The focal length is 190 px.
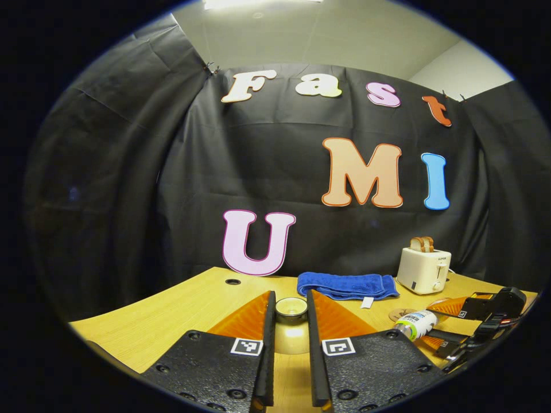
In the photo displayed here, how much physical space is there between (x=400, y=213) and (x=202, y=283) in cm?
78.6

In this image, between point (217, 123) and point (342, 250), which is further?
point (217, 123)

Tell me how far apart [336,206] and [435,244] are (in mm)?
512

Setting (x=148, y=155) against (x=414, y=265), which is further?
(x=148, y=155)

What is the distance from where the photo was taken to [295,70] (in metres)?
0.826

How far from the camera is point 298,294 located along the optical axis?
0.498 metres

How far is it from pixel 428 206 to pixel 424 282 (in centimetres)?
39.8

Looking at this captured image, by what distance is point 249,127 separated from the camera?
790mm

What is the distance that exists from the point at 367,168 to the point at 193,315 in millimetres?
779

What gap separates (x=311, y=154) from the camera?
2.332 ft

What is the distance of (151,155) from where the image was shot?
60.1 centimetres

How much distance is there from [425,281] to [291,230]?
532 mm

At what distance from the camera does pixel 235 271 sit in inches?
27.11

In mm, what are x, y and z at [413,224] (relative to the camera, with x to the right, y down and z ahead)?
(562, 83, 594)

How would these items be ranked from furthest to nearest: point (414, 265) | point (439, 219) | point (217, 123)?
point (217, 123) > point (439, 219) > point (414, 265)

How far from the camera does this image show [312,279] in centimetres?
54.7

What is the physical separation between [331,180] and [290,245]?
32.5 cm

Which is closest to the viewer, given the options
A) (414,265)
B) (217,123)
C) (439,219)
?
(414,265)

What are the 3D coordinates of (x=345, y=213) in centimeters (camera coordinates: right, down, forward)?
(26.4, 2.8, 65.4)

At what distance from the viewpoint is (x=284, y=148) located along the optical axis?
740 mm

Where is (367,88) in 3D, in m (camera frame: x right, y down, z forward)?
(0.461, -0.721, 0.685)

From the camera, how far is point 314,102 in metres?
0.748

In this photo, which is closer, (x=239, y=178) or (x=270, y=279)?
(x=270, y=279)
